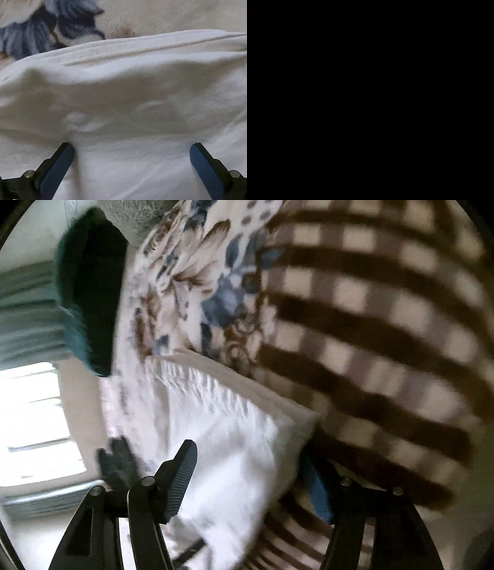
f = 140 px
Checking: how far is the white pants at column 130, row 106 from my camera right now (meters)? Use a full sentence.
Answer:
The estimated depth of the white pants at column 130, row 106 from the camera is 0.096 meters.
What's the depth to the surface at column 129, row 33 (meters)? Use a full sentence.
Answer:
The surface at column 129, row 33 appears at a camera distance of 0.099 meters.
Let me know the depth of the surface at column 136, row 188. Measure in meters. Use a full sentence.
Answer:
Along the camera's viewing axis, the surface at column 136, row 188 is 0.099 meters out.
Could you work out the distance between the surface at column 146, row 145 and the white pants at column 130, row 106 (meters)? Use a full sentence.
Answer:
A straight line from the surface at column 146, row 145 to the white pants at column 130, row 106 would be 0.032 meters long.
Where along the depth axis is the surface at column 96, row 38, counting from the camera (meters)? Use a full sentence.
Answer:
The camera's distance to the surface at column 96, row 38 comes out to 0.100 meters.
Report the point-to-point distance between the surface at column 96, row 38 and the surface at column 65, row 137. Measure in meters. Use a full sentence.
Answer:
The vector from the surface at column 96, row 38 to the surface at column 65, row 137 has a length of 0.080 meters.
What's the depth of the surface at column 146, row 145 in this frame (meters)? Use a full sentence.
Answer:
The camera depth at the surface at column 146, row 145 is 0.101 meters.
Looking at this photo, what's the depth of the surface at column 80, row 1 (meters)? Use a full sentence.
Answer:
The z-distance from the camera to the surface at column 80, row 1 is 0.097 meters.
